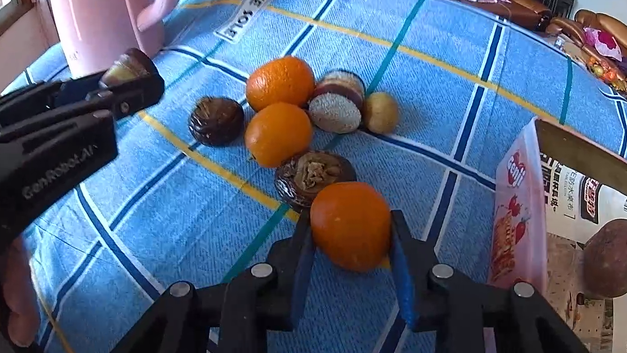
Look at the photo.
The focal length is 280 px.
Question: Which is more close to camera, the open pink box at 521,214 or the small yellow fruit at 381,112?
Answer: the open pink box

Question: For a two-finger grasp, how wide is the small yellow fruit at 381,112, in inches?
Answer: approximately 0.9 inches

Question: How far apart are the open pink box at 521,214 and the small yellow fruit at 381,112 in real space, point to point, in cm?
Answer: approximately 10.2 centimeters

